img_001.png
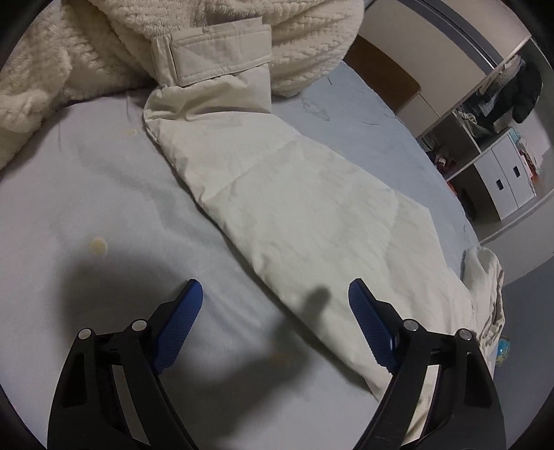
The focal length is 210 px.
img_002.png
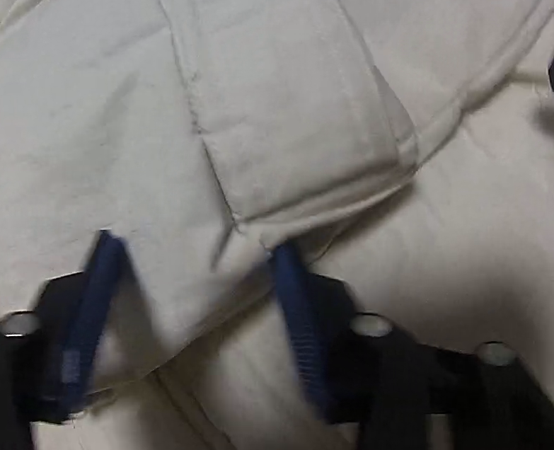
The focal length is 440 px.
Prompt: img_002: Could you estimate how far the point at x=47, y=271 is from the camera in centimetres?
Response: 12.1 centimetres.

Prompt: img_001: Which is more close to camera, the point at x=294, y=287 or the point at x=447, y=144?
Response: The point at x=294, y=287.

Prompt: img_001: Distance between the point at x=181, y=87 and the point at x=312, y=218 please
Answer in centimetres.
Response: 17.1 centimetres.

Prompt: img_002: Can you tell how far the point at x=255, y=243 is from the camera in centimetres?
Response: 11.2 centimetres.

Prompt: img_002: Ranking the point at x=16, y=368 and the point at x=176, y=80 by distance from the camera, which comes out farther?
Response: The point at x=176, y=80.

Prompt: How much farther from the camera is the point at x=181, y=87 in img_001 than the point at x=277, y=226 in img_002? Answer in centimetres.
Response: 3.9 centimetres.

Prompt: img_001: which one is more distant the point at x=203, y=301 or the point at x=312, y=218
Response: The point at x=312, y=218.

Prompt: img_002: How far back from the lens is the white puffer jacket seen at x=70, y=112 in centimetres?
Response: 12.1 centimetres.

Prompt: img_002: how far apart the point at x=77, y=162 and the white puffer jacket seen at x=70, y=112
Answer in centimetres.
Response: 1.7 centimetres.

